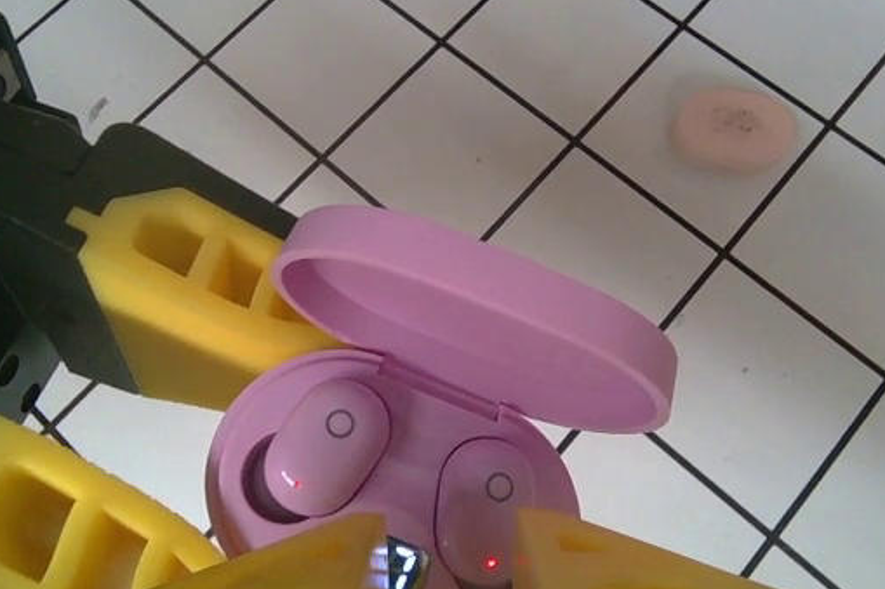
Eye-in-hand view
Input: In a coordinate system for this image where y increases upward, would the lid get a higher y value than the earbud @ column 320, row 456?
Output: yes
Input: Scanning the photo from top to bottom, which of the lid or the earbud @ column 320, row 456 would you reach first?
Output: the lid
